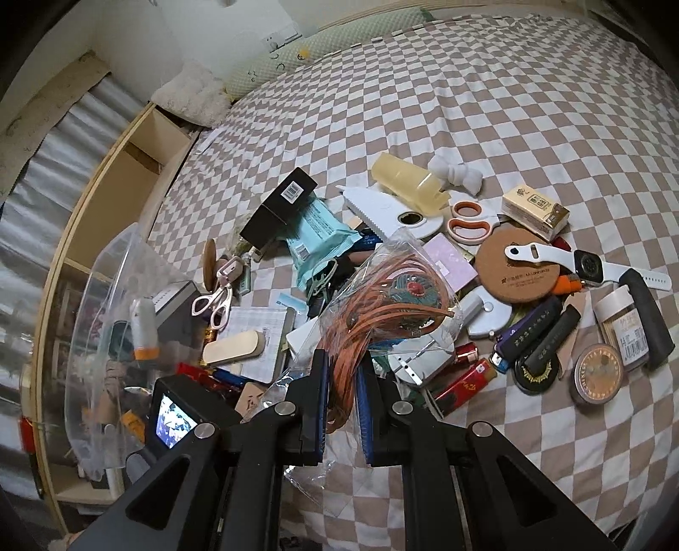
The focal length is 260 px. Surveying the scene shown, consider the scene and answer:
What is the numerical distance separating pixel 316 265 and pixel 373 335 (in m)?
0.224

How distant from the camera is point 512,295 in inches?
8.34

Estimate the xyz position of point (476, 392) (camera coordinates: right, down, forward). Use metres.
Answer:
(0.127, 0.096, 0.211)

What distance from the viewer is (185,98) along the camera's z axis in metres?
0.667

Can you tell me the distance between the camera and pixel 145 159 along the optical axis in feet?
2.741

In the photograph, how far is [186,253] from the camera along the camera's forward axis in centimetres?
54.4

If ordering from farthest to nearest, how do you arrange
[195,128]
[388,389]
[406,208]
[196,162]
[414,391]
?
[195,128] > [196,162] > [406,208] > [414,391] > [388,389]

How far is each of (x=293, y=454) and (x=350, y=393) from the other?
0.047m

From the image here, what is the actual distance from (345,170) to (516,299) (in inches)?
13.03

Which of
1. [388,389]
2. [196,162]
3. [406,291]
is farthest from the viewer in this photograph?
[196,162]

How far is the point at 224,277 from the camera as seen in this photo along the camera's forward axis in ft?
1.285

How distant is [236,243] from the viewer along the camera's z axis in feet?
1.415

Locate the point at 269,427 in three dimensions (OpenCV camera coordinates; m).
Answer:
(-0.022, 0.042, 0.071)

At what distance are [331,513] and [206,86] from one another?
1.326 m

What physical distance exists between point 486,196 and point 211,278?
44.6 cm

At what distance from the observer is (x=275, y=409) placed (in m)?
0.080

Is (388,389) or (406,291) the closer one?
(388,389)

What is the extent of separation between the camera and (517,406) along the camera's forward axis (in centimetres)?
18.9

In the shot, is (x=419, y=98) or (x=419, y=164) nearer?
(x=419, y=164)

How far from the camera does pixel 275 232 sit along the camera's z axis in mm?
347

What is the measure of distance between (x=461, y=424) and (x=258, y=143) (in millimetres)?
727

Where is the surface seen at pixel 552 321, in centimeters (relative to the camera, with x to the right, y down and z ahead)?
(19.4, 2.9, 18.3)

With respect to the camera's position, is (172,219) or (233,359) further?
(172,219)
